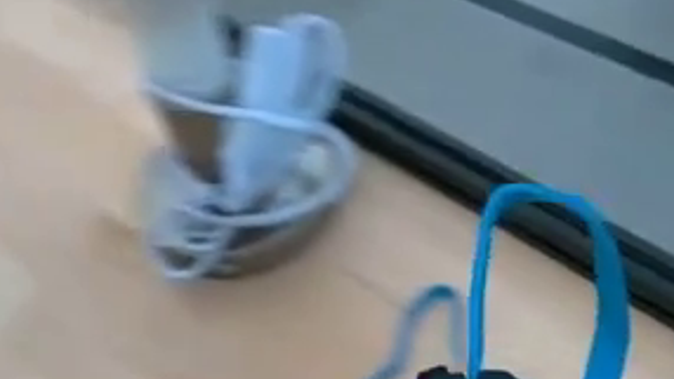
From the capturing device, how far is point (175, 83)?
1.009 ft

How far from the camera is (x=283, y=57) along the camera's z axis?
31.2 centimetres

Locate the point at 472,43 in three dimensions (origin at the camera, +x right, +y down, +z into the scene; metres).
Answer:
(0.303, -0.319, 1.705)

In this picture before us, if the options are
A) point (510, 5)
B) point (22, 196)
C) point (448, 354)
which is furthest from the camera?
point (510, 5)

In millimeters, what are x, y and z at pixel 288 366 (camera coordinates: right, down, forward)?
(-20, 74, 314)

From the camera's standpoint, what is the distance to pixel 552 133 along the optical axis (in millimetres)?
1481

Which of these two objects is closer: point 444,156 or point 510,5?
point 444,156

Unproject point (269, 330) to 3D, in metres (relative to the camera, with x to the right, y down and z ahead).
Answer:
(-0.029, 0.062, 0.329)

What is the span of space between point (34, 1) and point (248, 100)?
0.970 feet

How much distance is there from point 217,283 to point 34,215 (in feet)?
0.372

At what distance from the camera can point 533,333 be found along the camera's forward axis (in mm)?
310

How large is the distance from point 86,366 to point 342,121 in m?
0.168

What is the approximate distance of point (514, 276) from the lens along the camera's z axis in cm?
32.9

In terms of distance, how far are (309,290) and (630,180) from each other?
1.169 metres

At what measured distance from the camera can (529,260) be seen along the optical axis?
334 millimetres

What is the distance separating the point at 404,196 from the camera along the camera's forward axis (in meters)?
0.369

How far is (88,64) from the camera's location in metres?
0.481

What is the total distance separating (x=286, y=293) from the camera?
0.340m

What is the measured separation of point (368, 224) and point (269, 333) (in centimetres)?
7.2

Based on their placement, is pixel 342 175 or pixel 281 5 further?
pixel 281 5

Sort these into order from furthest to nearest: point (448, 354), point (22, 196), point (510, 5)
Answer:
point (510, 5), point (22, 196), point (448, 354)

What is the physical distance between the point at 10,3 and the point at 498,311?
1.320 feet

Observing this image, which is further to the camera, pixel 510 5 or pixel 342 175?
pixel 510 5
